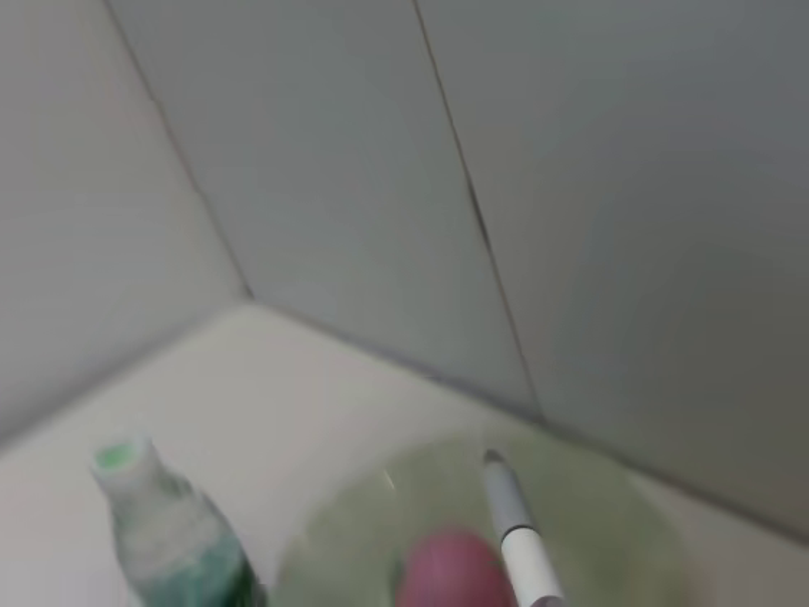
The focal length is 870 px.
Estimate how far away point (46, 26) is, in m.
0.769
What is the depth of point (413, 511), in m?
0.537
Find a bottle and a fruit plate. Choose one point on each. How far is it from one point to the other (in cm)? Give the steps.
Bottle: at (164, 528), depth ~ 44.8 cm
Fruit plate: at (608, 522), depth ~ 47.9 cm
Difference in the image plane ~ 23.6 cm
Depth difference = 47.9 - 44.8 = 3.1 cm
Distance = sqrt(difference in the image plane**2 + depth difference**2) = sqrt(23.6**2 + 3.1**2) = 23.8 cm
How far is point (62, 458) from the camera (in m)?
0.780
